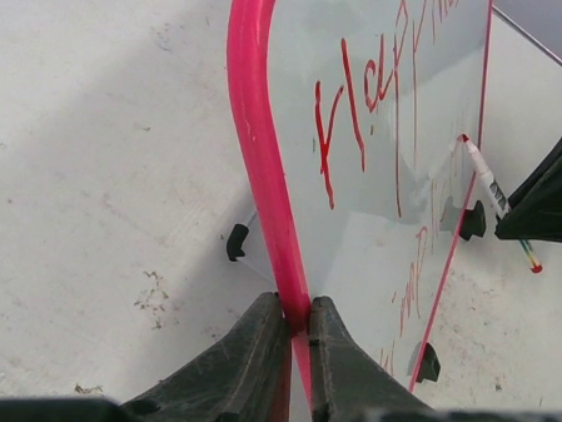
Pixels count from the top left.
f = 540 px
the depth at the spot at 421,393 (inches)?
Approx. 15in
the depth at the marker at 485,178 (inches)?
Approx. 16in
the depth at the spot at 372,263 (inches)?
Approx. 8in
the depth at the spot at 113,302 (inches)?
Approx. 13in
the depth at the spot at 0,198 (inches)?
Approx. 13in
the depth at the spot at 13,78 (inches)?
Approx. 15in
